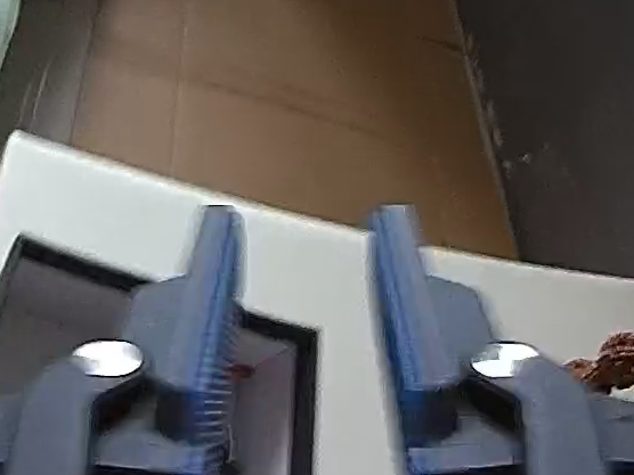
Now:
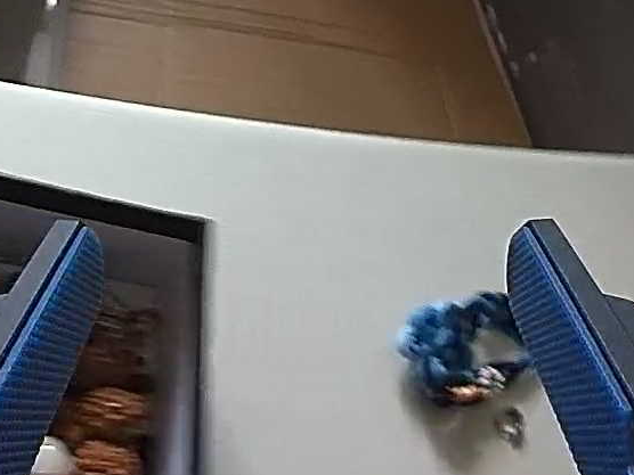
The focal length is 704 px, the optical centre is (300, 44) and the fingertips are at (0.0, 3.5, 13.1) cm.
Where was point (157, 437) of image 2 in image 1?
out of view
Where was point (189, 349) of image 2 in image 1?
[292, 442]
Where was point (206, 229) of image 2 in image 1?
[317, 338]
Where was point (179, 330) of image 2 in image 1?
[280, 418]
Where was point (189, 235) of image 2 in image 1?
[299, 341]
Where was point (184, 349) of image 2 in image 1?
[287, 432]
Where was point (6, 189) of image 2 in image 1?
[108, 278]
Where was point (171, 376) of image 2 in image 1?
[263, 462]
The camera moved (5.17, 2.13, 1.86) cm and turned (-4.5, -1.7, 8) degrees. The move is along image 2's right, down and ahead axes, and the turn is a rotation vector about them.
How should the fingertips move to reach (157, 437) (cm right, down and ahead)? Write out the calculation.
In image 1: out of view, so can't triangulate
Depth ~ 18.4 cm
Right of the camera ~ -4.3 cm
Down from the camera ~ 11.8 cm
Offset = (right, down, depth) - fingertips = (-4.3, 11.8, 18.4) - (0.0, 3.5, 13.1) = (-4.3, 8.3, 5.3) cm
Is that point where the fingertips would close? no
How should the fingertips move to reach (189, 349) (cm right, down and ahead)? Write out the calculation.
In image 1: (292, 442)
Lens distortion: too large to triangulate
Depth ~ 18.6 cm
Right of the camera ~ -3.2 cm
Down from the camera ~ 8.7 cm
Offset = (right, down, depth) - fingertips = (-3.2, 8.7, 18.6) - (0.0, 3.5, 13.1) = (-3.2, 5.2, 5.5) cm
Is that point where the fingertips would close? no
